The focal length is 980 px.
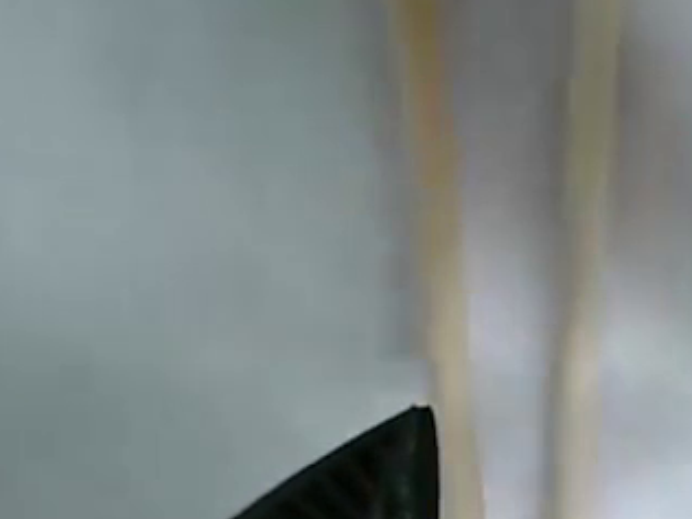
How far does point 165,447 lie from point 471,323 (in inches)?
2.05

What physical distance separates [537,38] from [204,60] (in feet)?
0.149

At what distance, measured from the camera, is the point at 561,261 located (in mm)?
140

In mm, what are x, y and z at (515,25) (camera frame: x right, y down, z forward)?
(23, -31, 132)

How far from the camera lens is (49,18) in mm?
143

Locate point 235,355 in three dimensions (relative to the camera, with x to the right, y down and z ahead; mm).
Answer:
(-16, 15, 153)

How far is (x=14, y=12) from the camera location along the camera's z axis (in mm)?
143

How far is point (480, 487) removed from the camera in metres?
0.152

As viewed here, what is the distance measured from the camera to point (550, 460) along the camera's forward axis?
149 mm

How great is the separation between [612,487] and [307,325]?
0.053 m

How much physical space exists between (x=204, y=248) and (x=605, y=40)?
2.52 inches

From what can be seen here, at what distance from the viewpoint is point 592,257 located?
0.139 metres

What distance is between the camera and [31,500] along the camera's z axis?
0.164 metres

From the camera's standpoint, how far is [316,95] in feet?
0.461

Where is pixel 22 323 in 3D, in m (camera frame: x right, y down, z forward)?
(-0.047, 0.010, 0.156)

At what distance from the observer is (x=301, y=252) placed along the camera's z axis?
0.147 meters

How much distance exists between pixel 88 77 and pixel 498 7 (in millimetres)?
57
